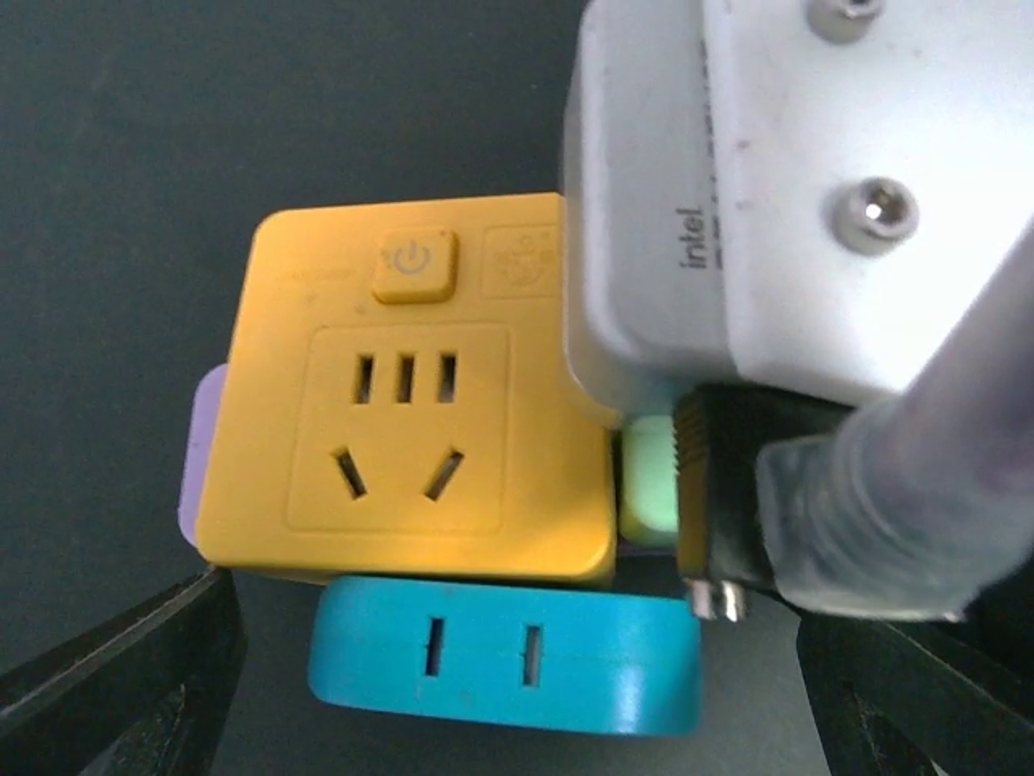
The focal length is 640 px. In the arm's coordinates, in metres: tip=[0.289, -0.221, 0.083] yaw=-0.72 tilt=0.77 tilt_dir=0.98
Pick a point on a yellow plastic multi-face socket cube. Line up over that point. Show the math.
Yellow plastic multi-face socket cube: pixel (404, 421)
Going straight down, the gripper lands at: (522, 612)
Error right in the picture ≈ -0.013 m
Error up in the picture ≈ 0.024 m
Picture right, in the arm's axes = (cos(yaw), sin(yaw)) = (cos(-0.72), sin(-0.72)) = (0.752, -0.659)
Picture up, in the arm's axes = (-sin(yaw), cos(yaw)) = (0.659, 0.752)
Move = error right × picture right + error up × picture up = -0.013 × (0.752, -0.659) + 0.024 × (0.659, 0.752) = (0.006, 0.027) m
New position = tip + move = (0.289, -0.221) + (0.006, 0.027) = (0.295, -0.194) m
Length of the move = √(0.006² + 0.027²) = 0.028 m
Lined up to begin with (within 0.02 m)? 0.028 ≥ 0.02, so no
